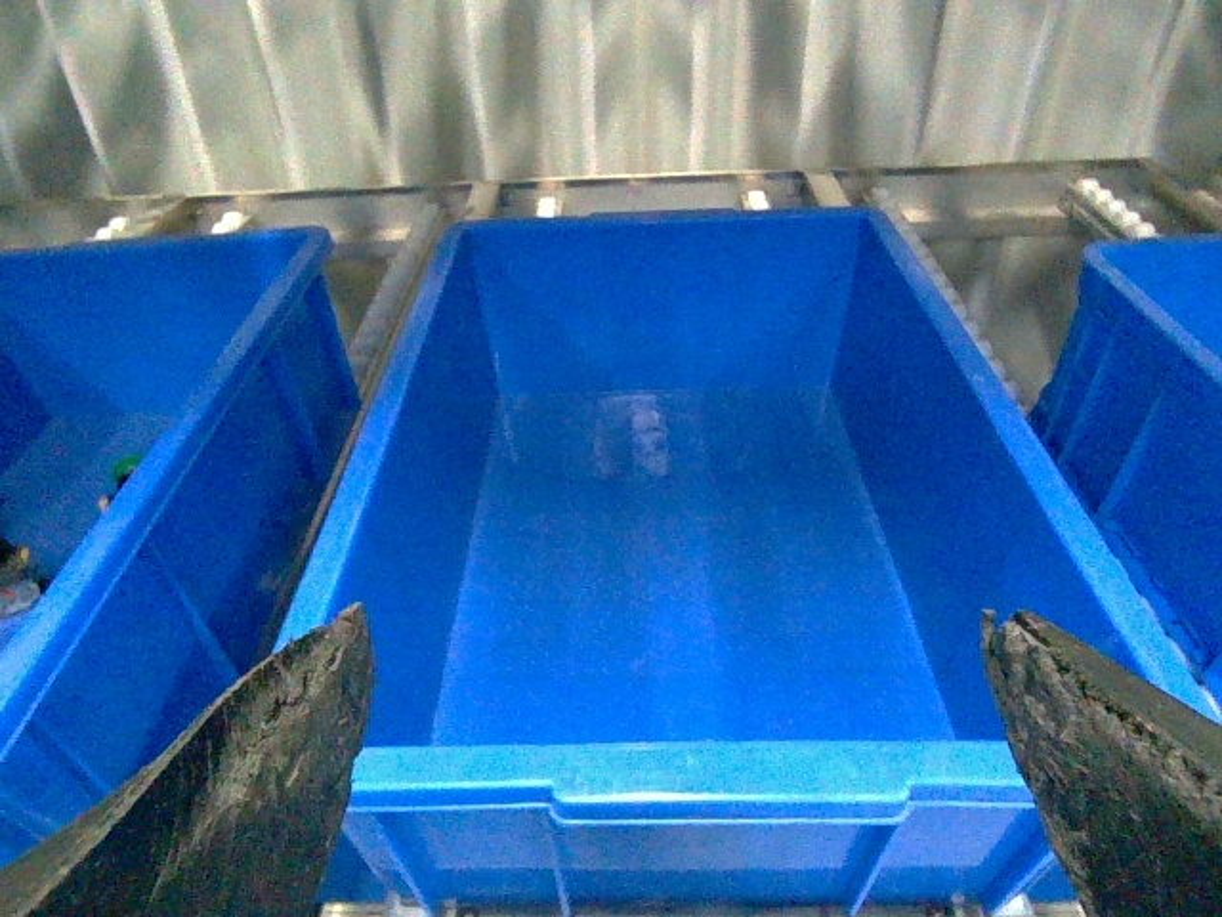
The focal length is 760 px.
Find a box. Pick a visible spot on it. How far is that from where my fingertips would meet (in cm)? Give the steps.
Where the fingertips would meet: at (671, 639), depth ≈ 10.0 cm
Box: at (650, 774), depth ≈ 25.5 cm
Ahead = object depth − fingertip depth = 25.5 − 10.0 = 15.5 cm
Right of the fingertips ≈ 0.5 cm
Down from the fingertips ≈ 8.0 cm
Total distance = √(ahead² + right² + down²) = √(15.5² + 0.5² + 8.0²) = 17.4 cm
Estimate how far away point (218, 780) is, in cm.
7.1
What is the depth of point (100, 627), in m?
0.344
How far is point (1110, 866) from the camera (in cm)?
7.7
